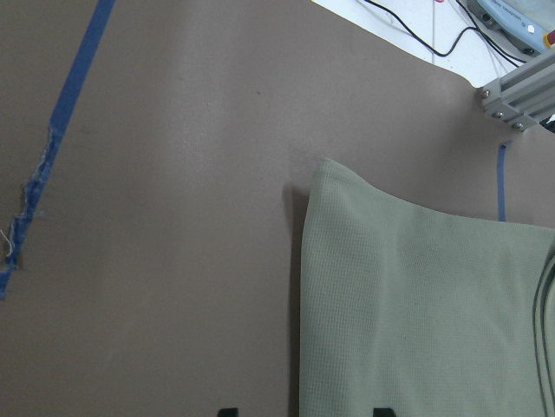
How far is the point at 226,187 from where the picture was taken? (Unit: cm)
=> 28.4
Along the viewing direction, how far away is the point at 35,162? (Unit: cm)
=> 23.5
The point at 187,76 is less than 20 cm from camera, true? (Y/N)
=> N
